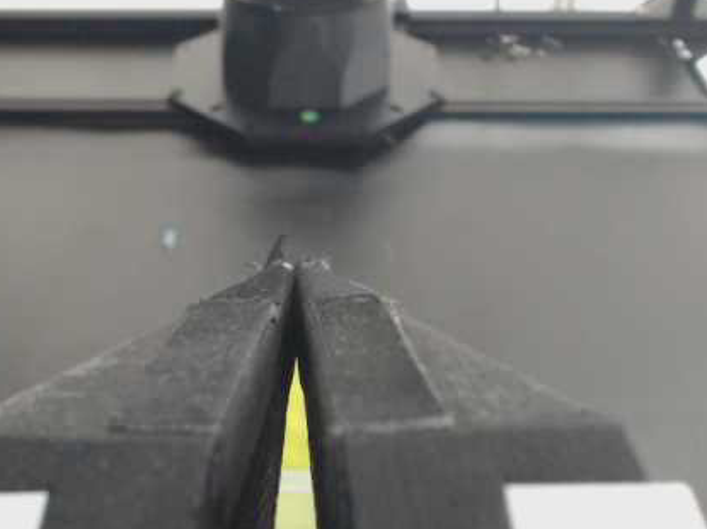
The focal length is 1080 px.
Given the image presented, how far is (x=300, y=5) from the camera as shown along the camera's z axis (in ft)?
2.216

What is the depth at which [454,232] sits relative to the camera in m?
0.641

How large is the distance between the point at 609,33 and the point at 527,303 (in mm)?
413

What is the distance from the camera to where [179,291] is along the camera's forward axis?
58.0cm

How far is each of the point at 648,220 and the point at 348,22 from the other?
0.222 m

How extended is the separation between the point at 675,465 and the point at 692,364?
0.077m

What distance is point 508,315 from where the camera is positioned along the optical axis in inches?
22.43

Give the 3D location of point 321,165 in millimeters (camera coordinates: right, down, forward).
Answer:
(-21, -65, 708)

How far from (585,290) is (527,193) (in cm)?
11.1

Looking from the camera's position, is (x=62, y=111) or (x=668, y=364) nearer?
(x=668, y=364)

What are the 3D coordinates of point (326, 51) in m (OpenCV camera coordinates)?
(-0.017, -0.136, 0.691)

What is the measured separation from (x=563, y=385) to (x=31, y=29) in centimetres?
56.9

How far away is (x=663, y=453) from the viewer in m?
0.484

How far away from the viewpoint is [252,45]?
69.4cm

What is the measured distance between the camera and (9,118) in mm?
755

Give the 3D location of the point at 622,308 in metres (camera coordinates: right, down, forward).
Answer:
(0.142, 0.023, 0.578)

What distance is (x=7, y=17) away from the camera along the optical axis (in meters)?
0.877

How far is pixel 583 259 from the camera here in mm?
620

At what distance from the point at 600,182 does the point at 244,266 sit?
247 mm
